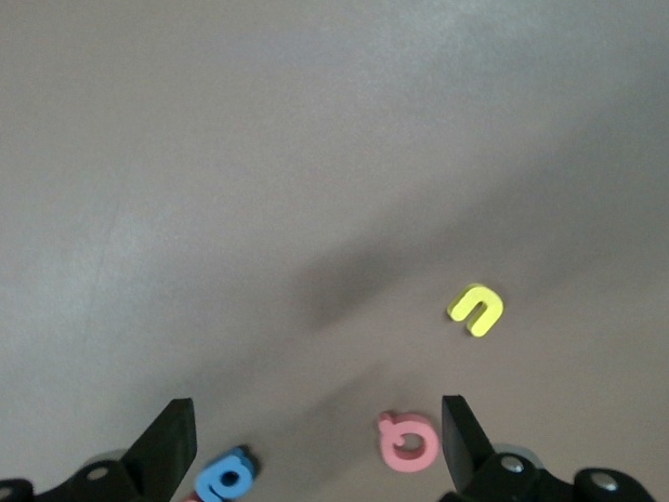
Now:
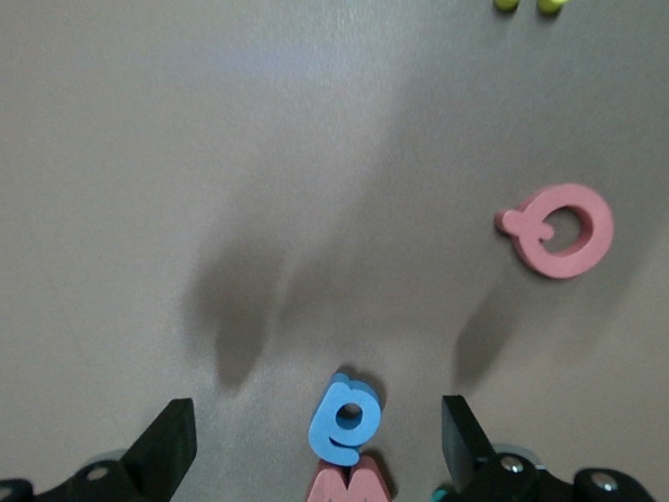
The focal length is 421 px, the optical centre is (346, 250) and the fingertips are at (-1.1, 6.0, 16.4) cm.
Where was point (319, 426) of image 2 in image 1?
[208, 476]
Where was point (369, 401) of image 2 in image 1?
[247, 477]
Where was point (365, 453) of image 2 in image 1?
[225, 501]
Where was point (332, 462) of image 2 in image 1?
[203, 500]
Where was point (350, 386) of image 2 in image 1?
[240, 461]
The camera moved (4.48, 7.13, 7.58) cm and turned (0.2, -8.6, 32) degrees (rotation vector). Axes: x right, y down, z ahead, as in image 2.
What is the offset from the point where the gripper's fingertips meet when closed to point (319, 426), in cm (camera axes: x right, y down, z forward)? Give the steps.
Same point in image 1: (208, 476)
Lens distortion: small
With the camera's turn undone = (208, 476) rotated by (-0.2, 8.6, -32) degrees = (409, 496)
Disparity in x = 409 - 319 = 90 px
Pixels from centre = 409 - 346 = 63 px
Depth = (focal length × move right - pixels from centre × move ahead) / disparity = (421 × 4.48 - 63 × 7.58) / 90 = (1886.08 - 477.54) / 90 = 1408.54 / 90 = 15.7 cm
Right of the camera = (x - centre x) × depth / focal length = (319 - 346) × 15.7 / 421 = -1.0 cm
Down from the camera = (y - centre y) × depth / focal length = (426 - 250) × 15.7 / 421 = 6.6 cm
From the fingertips = (right, down, depth) - fingertips = (-1.0, 6.6, 15.7) - (-1.1, 6.0, 16.4) = (0.1, 0.6, -0.7) cm
If I closed now, would that point be between the fingertips? yes
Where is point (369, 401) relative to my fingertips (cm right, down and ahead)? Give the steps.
Same point in image 1: (247, 477)
Lens distortion: small
With the camera's turn undone = (247, 477) rotated by (-0.2, 8.6, -32) degrees = (443, 479)
Disparity in y = 479 - 401 = 78 px
Pixels from centre = 479 - 250 = 229 px
Depth = (focal length × move down - pixels from centre × move ahead) / disparity = (421 × 7.13 - 229 × 7.58) / 78 = (3001.73 - 1735.82) / 78 = 1265.91 / 78 = 16.2 cm
Right of the camera = (x - centre x) × depth / focal length = (369 - 346) × 16.2 / 421 = 0.9 cm
Down from the camera = (y - centre y) × depth / focal length = (401 - 250) × 16.2 / 421 = 5.8 cm
From the fingertips = (right, down, depth) - fingertips = (0.9, 5.8, 16.2) - (-1.1, 6.0, 16.4) = (2.0, -0.2, -0.2) cm
If I closed now, would that point be between the fingertips? yes
